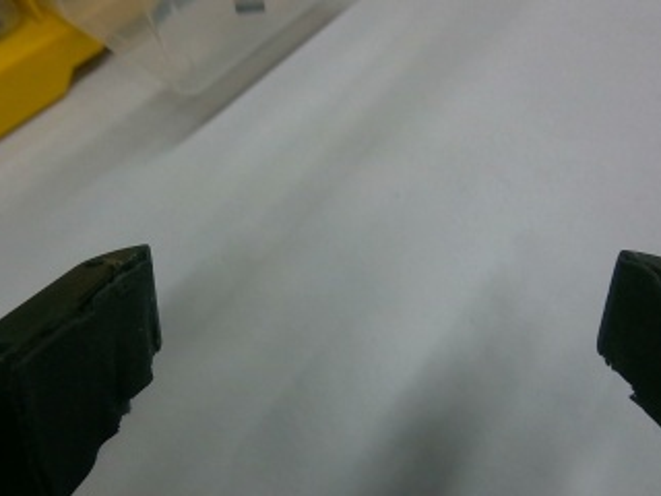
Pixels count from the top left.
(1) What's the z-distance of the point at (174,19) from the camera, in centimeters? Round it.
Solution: 14 cm
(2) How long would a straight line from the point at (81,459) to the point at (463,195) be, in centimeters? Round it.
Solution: 14 cm
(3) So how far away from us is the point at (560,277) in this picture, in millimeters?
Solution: 151 mm
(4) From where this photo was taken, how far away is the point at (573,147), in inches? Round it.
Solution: 7 in
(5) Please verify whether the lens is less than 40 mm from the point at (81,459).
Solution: No
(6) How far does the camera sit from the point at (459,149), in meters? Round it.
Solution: 0.18 m
